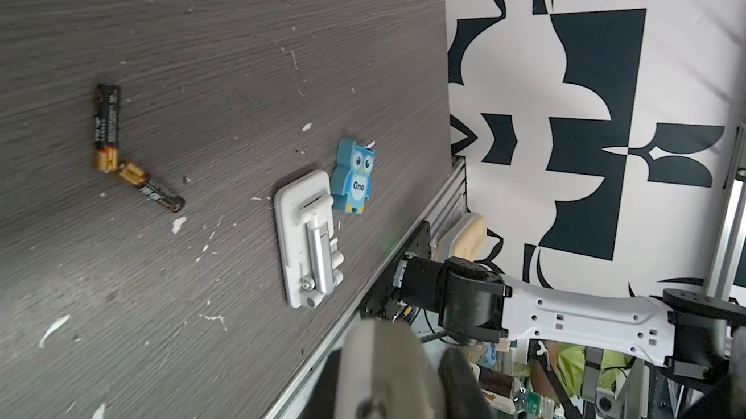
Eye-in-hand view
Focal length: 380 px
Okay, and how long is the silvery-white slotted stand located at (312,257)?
11.0 centimeters.
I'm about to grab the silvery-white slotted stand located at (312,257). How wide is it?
5.0 centimeters.
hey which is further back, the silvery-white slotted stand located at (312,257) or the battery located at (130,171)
The silvery-white slotted stand.
